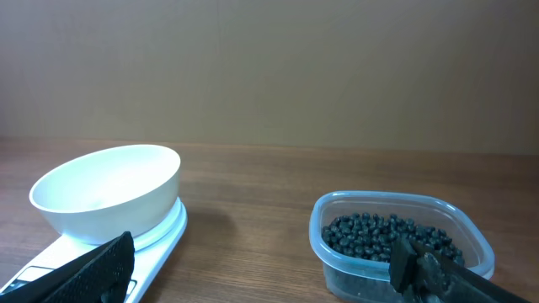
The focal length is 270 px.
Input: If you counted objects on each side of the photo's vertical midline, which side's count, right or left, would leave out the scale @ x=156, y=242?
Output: right
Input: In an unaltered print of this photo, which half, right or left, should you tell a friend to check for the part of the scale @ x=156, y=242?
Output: left
